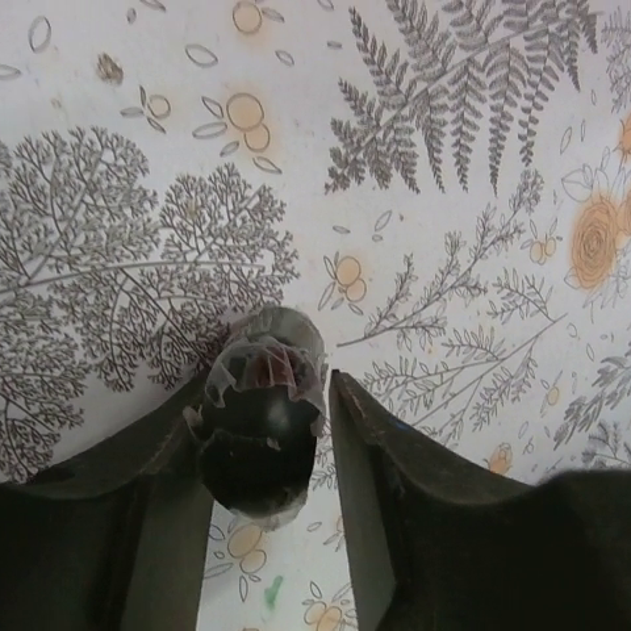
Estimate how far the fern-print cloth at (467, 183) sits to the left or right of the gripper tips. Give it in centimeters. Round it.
7 centimeters to the right
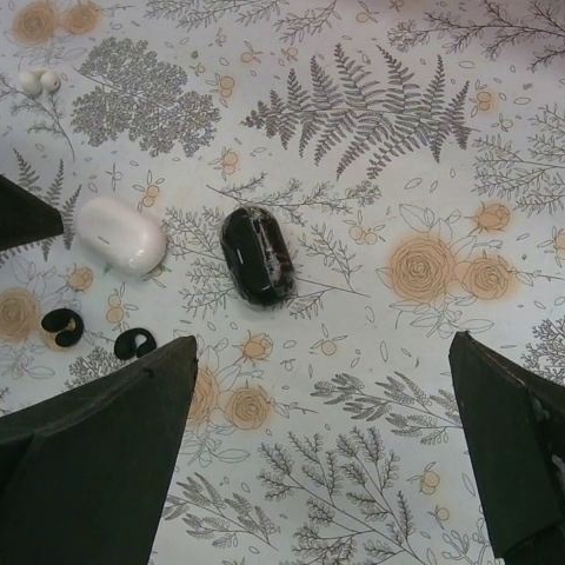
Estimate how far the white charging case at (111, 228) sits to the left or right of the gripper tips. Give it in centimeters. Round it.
14 centimeters to the left
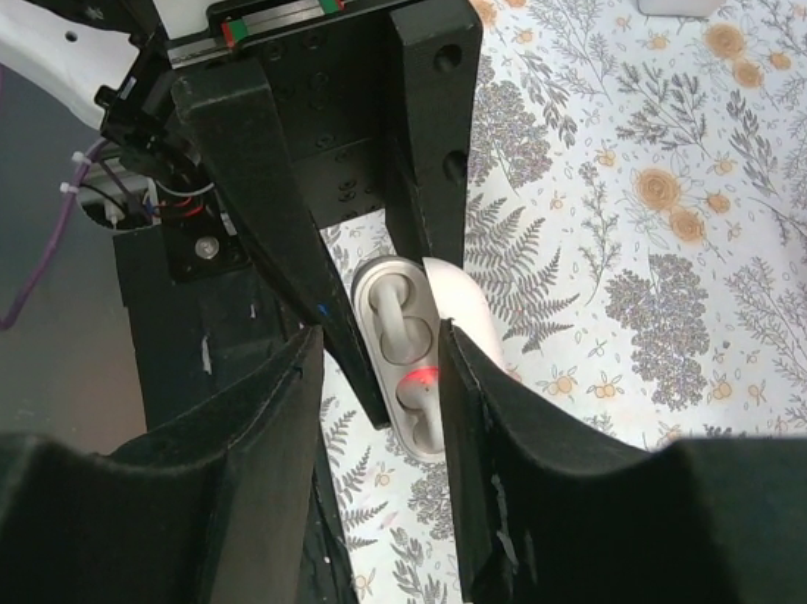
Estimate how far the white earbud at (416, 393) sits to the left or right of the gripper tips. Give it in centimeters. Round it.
1 centimeter to the right
